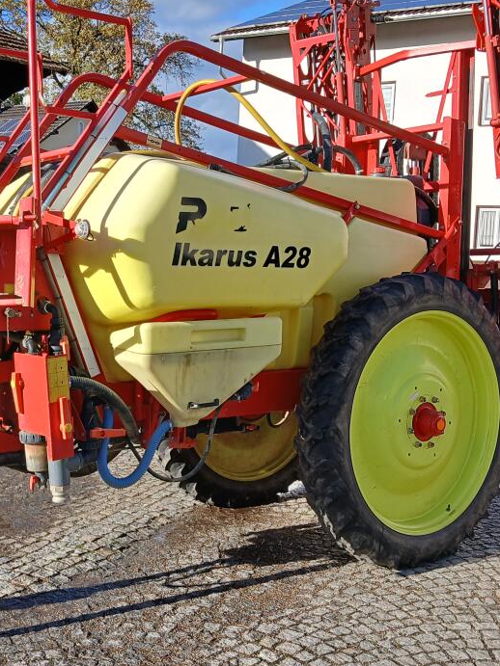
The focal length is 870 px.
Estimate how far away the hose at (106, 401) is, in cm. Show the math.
Endpoints: (69, 376), (138, 436)
Physical size ≈ 43.3 cm
Apparent size = sqrt((138 - 69)^2 + (436 - 376)^2) = 91 px
Depth = focal length * physical size / apparent size = 870 * 43.3 / 91 = 414.0 cm
